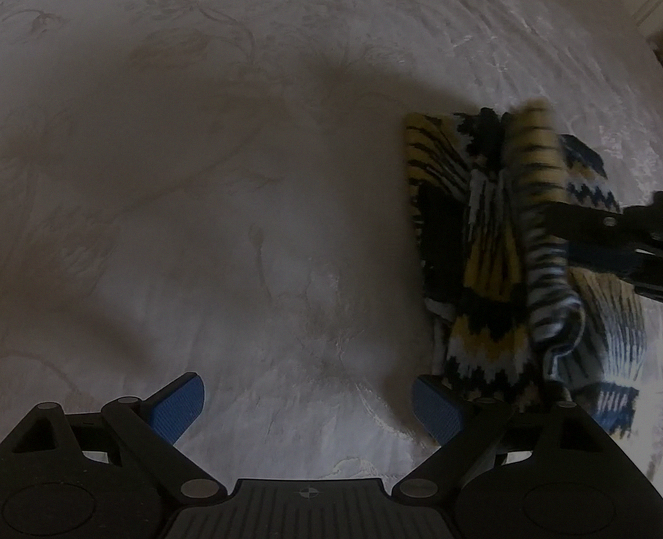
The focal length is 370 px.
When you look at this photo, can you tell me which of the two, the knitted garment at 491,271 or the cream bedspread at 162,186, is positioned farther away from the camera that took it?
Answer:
the knitted garment
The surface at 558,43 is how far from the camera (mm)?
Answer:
around 445 mm
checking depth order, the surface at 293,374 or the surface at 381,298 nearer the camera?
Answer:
the surface at 293,374
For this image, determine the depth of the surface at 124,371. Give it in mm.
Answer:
around 145 mm
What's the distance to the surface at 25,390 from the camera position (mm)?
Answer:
around 124 mm
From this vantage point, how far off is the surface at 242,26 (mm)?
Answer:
around 233 mm
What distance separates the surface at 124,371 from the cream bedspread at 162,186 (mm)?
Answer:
around 96 mm
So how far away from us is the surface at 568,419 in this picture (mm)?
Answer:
around 77 mm
